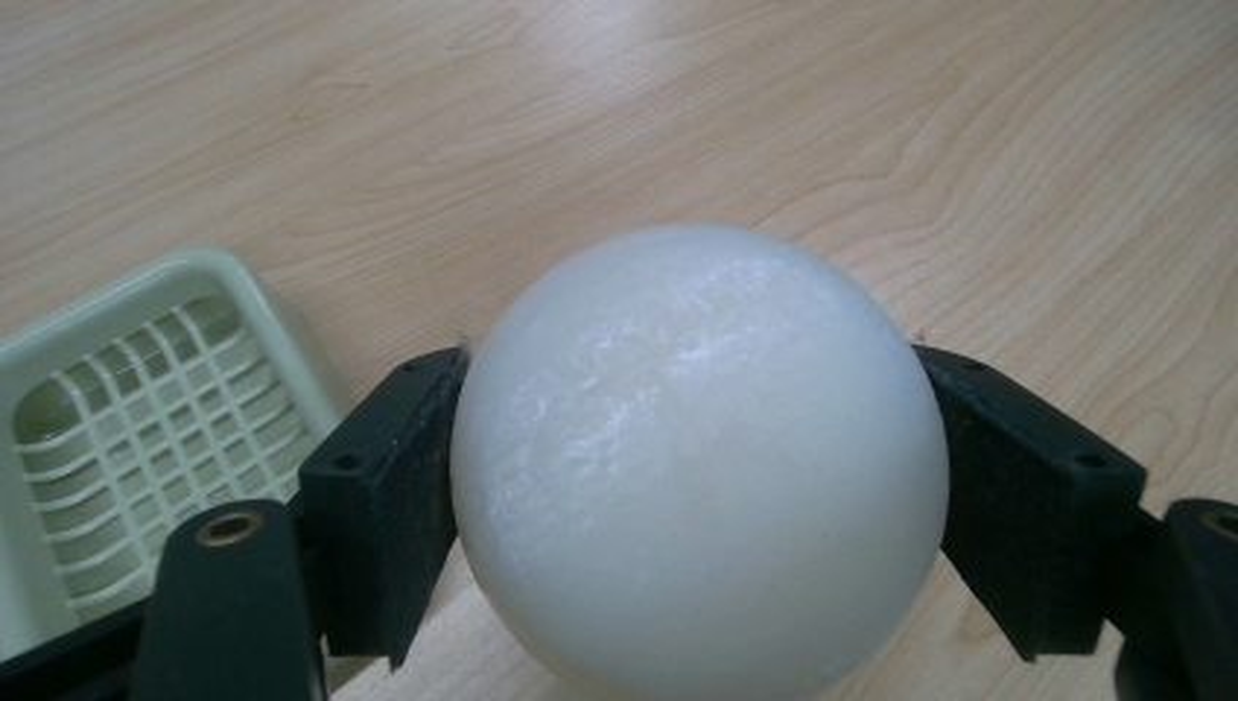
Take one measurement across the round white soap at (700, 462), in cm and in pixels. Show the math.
True size ≈ 6.0 cm
Edge pixels: (454, 462), (944, 462)
Size in the image = 944 - 454 = 490 px
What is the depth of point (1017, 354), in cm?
20.4
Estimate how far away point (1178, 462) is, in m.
0.188
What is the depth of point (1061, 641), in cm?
7.1
